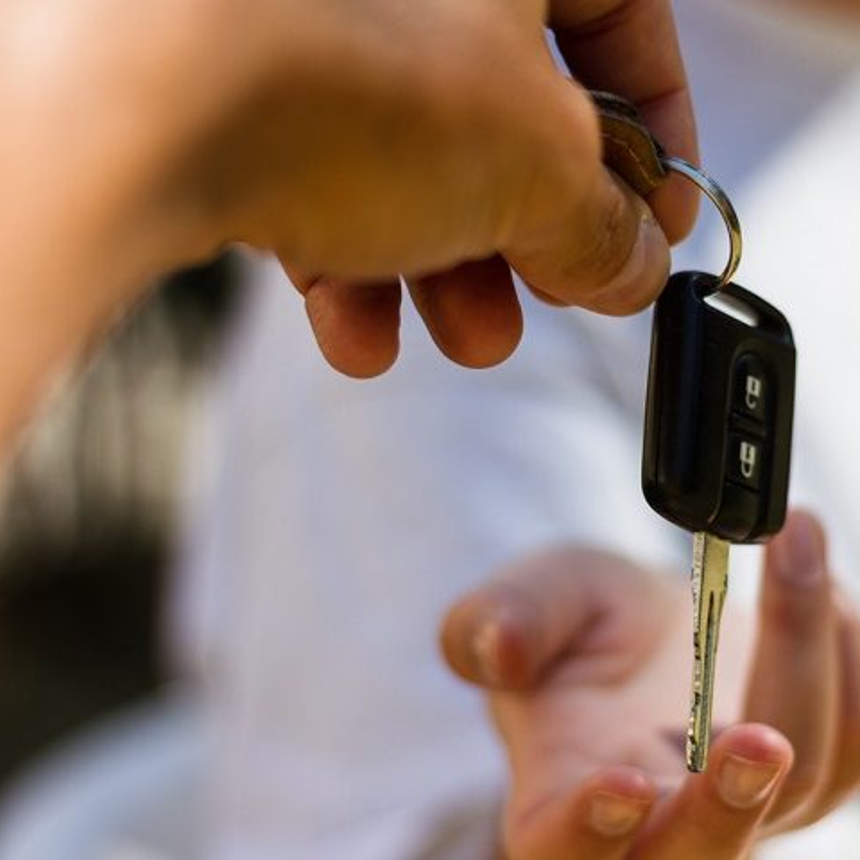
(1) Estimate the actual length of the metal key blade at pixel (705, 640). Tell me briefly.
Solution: Roughly 4.9 cm at its longest.
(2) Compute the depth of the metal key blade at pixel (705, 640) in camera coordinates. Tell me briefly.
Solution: It's roughly 52.5 cm from the lens.
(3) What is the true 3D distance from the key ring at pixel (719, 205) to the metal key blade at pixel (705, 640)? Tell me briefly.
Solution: Somewhere around 9.0 cm.
